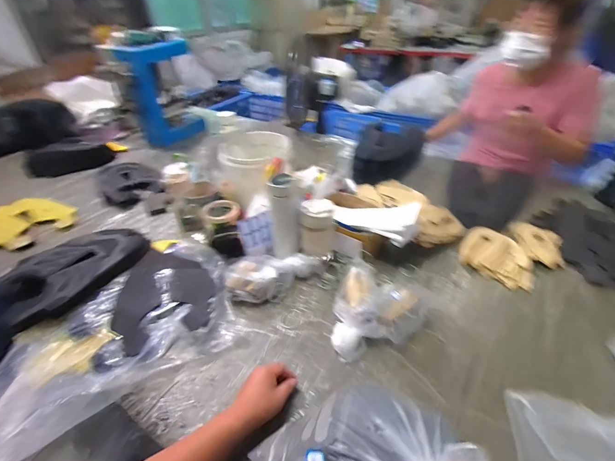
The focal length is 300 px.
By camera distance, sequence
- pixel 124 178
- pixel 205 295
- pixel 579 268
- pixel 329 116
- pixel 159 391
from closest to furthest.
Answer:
pixel 159 391 < pixel 205 295 < pixel 579 268 < pixel 124 178 < pixel 329 116

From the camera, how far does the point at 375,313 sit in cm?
57.6

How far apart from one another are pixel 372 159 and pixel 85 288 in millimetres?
886

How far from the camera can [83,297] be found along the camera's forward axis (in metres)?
0.636

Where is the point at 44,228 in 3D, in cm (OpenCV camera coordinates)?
(-75.2, -0.5, 85.5)

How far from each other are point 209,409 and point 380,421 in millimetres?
332

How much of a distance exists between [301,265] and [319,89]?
925mm

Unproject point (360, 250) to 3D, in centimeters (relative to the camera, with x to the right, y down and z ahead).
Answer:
(13.2, 5.0, 74.8)

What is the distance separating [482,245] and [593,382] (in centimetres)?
34.5

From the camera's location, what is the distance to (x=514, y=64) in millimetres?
985

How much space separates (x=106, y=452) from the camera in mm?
645

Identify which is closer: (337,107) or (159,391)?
(159,391)

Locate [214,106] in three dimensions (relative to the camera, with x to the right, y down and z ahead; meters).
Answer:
(-0.701, -0.933, 2.246)

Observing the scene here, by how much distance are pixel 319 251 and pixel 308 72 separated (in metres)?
0.875

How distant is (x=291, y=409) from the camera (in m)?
0.504

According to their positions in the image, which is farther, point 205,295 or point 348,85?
point 348,85

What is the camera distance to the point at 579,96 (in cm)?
92.3

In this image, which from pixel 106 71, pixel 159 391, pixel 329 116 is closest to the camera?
pixel 159 391

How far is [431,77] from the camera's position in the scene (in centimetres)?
218.6

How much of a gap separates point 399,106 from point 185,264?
7.218 ft

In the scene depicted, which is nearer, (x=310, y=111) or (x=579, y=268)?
(x=579, y=268)

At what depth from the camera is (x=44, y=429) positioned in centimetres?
45.6

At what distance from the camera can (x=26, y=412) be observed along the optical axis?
459mm
